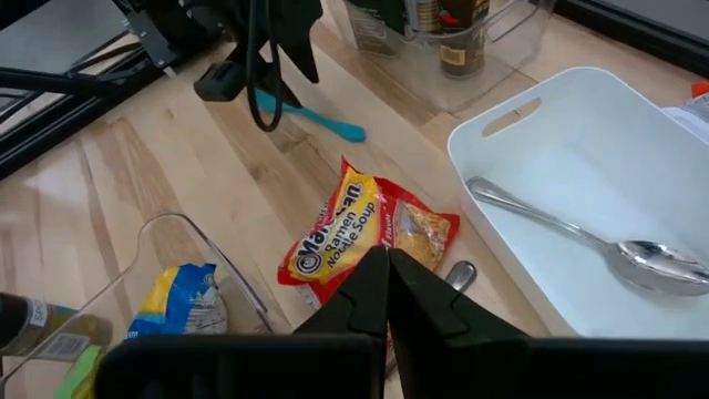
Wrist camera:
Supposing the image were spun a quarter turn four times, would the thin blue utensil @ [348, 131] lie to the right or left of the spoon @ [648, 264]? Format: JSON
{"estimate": "left"}
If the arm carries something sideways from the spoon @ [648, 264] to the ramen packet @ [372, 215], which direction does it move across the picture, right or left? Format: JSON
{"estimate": "left"}
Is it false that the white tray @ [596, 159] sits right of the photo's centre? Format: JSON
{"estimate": "no"}
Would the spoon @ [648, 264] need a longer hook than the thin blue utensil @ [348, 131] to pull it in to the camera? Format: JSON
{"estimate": "no"}
